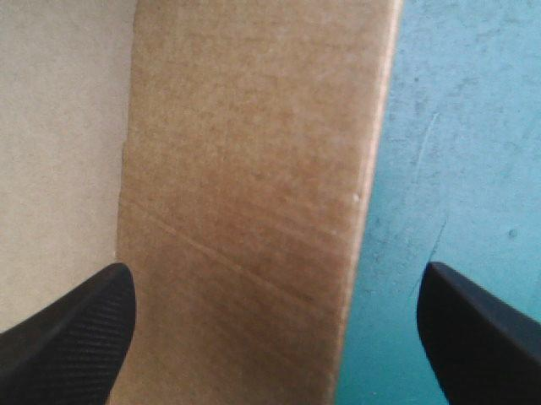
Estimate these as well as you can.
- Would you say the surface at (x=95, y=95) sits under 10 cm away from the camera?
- No.
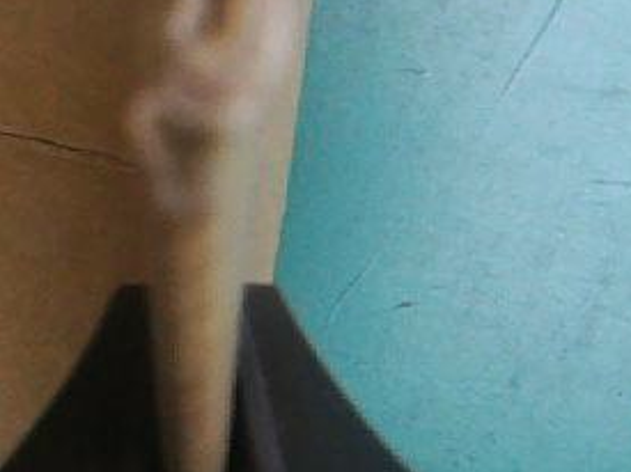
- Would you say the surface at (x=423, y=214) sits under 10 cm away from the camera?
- No.
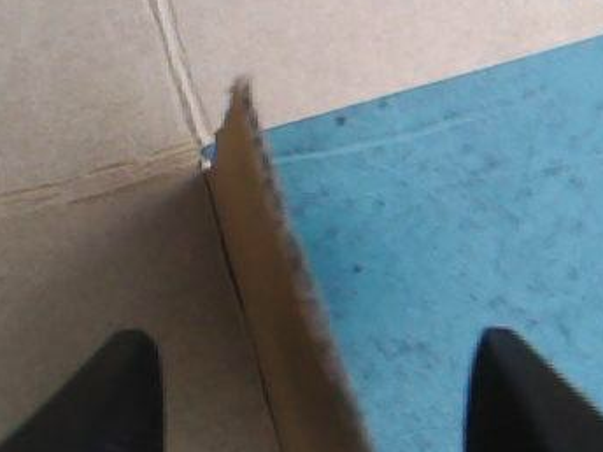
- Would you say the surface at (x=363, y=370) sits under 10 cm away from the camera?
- No.
